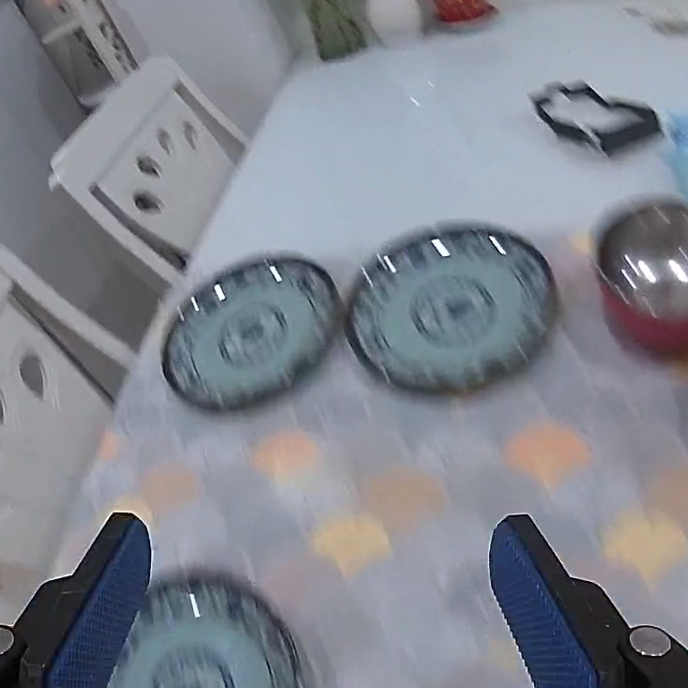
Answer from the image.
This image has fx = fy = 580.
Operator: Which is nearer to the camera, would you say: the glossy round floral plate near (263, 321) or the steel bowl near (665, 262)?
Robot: steel bowl
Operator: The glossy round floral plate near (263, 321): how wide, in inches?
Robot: 6.9
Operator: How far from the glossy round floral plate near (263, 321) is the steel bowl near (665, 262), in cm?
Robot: 35.7
